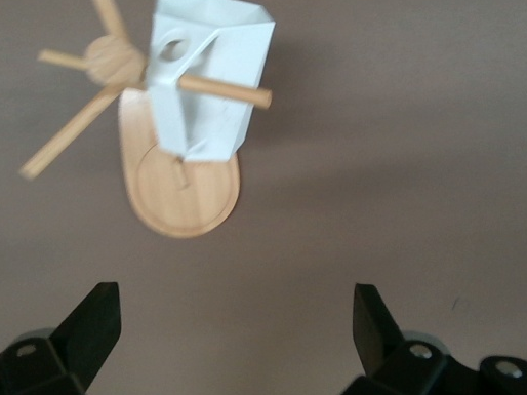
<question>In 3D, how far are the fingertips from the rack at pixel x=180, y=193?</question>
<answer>I estimate 13.5 inches.</answer>
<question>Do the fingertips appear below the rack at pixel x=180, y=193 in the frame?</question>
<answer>Yes.</answer>
